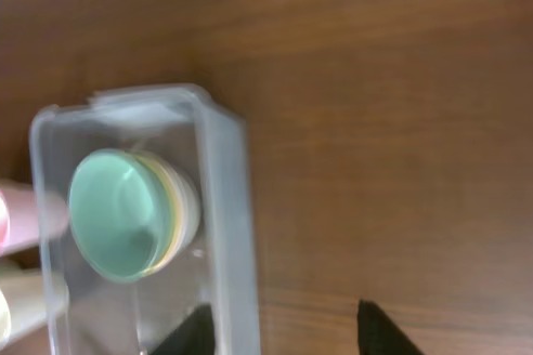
Suppose someone rolled the pink cup at [0, 223] directly at the teal cup at [120, 205]. Would it head toward the right or left of the photo?
Right
To separate the pink cup at [0, 223] from the gripper, is it good advice to move the pink cup at [0, 223] toward the camera image's right?
No
